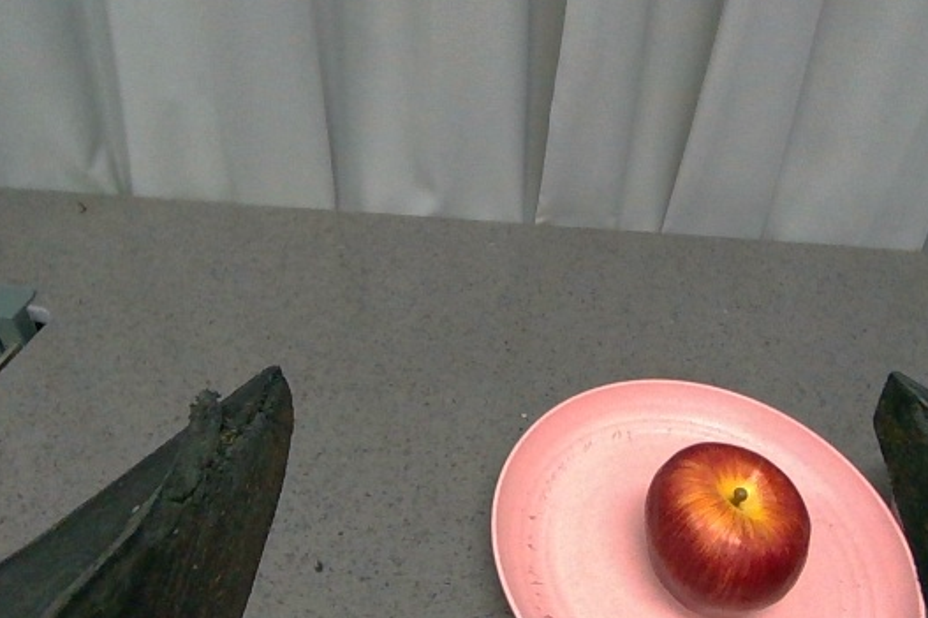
The fingertips would draw even with the plate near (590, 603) after a forward move of 5.9 in.
In end-effector coordinates, the vertical delta from the gripper's pointing axis to the plate is 10.5 in down.
The lateral correction needed for the plate is to the right.
